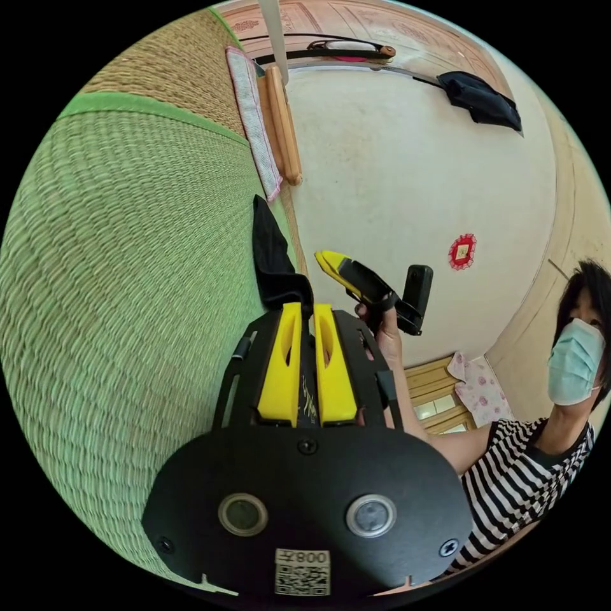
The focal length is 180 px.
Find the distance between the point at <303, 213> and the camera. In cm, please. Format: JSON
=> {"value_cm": 115.2}
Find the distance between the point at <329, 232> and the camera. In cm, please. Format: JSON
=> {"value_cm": 125.8}
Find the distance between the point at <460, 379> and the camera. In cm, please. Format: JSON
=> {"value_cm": 212.1}
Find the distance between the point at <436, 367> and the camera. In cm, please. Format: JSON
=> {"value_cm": 242.6}
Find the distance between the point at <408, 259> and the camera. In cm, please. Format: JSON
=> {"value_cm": 139.7}
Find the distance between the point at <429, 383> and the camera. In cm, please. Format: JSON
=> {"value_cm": 231.6}
